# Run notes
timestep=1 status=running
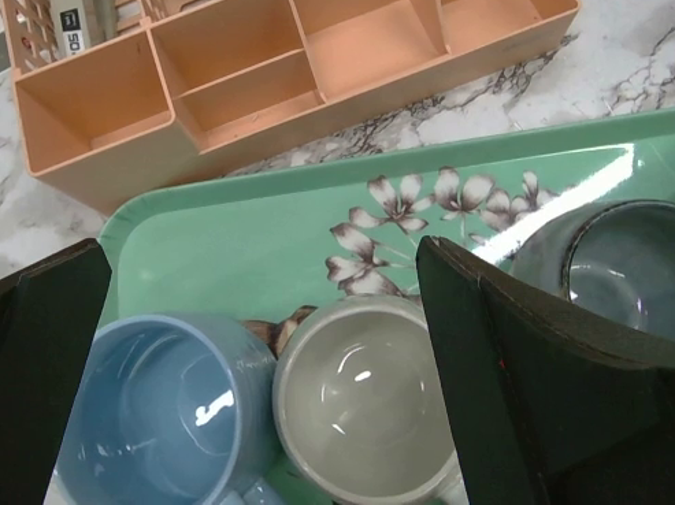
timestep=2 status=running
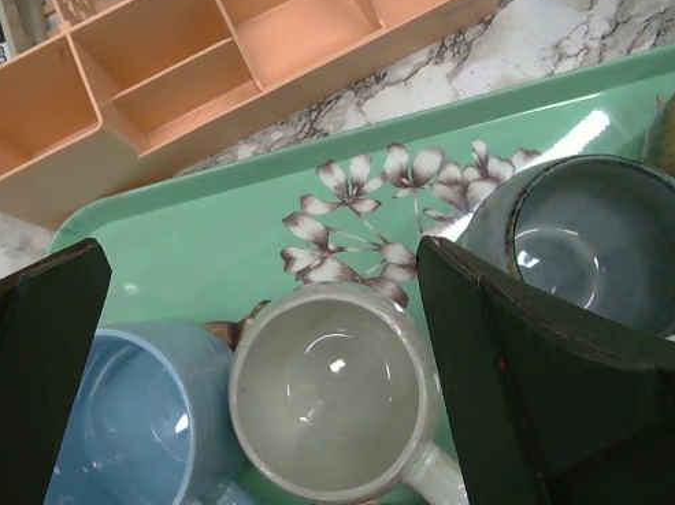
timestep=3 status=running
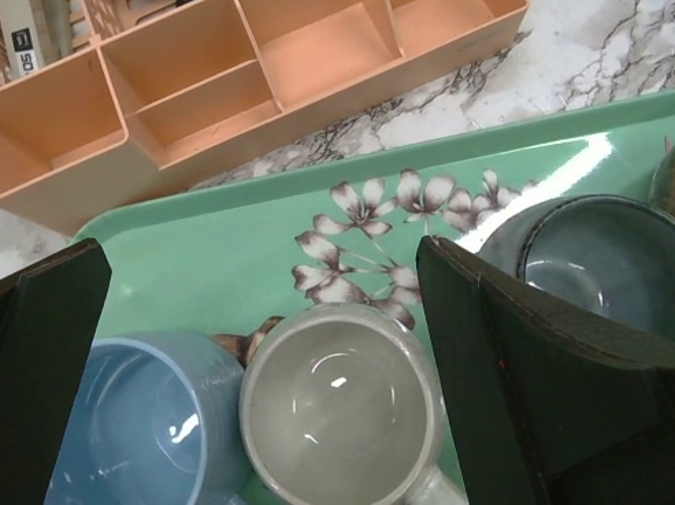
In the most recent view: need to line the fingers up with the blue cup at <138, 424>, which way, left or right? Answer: Left
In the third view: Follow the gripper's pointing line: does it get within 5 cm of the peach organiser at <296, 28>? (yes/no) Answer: No
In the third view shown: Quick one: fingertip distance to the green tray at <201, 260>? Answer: 19.3 cm
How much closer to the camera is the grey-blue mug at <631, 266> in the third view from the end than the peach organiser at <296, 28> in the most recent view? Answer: 7.3 cm
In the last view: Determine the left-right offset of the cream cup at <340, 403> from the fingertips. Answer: 3.6 cm to the right
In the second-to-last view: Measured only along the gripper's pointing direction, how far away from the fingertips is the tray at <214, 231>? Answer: 10.6 cm
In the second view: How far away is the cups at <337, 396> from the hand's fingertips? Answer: 16.8 cm
